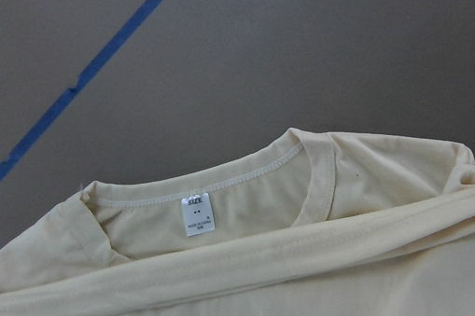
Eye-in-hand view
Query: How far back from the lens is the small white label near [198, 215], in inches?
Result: Around 11.7 inches.
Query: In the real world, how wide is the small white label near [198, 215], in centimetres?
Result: It measures about 2.1 centimetres.
